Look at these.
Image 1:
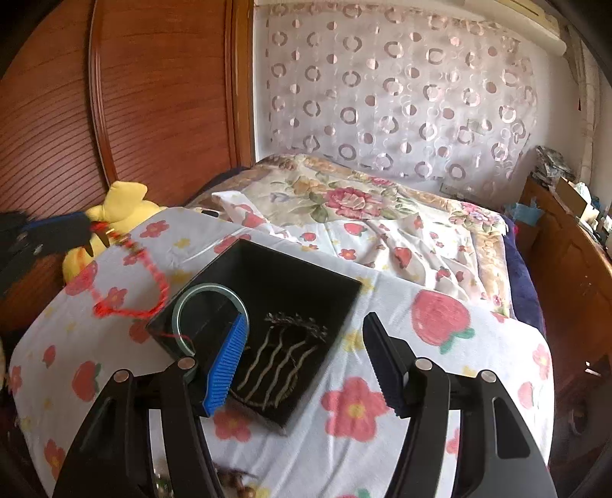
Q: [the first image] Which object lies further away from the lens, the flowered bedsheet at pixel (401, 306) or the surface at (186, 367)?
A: the flowered bedsheet at pixel (401, 306)
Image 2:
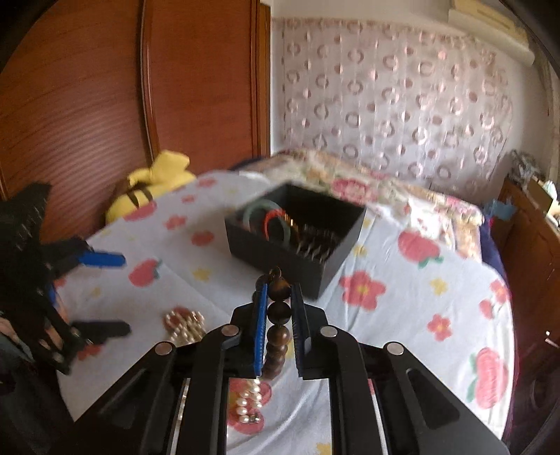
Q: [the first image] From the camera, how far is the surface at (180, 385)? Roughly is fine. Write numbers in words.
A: six centimetres
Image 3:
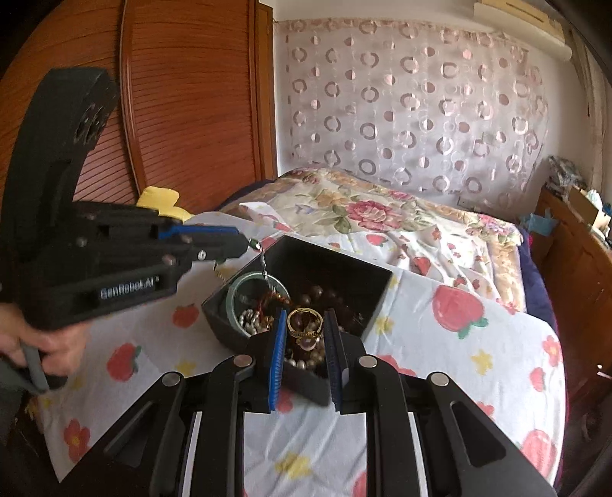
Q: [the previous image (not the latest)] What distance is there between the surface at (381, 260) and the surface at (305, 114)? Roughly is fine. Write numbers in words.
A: two hundred eight centimetres
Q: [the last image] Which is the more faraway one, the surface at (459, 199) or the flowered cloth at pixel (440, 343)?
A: the surface at (459, 199)
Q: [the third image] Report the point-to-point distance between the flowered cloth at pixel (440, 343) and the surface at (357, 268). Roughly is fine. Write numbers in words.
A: twelve centimetres
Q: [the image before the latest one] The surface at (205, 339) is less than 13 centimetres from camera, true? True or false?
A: true
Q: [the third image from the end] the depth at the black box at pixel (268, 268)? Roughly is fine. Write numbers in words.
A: twenty-two centimetres
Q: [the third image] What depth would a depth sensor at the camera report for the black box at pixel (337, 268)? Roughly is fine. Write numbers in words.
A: twenty-four centimetres
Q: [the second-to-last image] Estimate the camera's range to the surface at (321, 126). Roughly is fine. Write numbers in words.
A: one hundred ninety centimetres
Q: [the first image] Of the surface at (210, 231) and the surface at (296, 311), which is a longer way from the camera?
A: the surface at (210, 231)
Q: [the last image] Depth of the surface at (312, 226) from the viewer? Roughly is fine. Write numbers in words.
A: ninety-two centimetres
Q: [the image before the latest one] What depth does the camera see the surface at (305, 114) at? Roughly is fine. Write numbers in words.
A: one hundred ninety-two centimetres
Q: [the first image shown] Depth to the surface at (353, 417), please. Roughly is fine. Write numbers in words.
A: fifteen centimetres
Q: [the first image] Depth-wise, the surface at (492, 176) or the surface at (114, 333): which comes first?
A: the surface at (114, 333)
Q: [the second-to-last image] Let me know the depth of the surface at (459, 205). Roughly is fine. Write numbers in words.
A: ninety-one centimetres
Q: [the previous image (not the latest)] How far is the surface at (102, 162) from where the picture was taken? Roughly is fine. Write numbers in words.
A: fifty-nine centimetres
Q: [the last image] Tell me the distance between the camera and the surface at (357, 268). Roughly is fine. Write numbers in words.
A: twenty-three centimetres
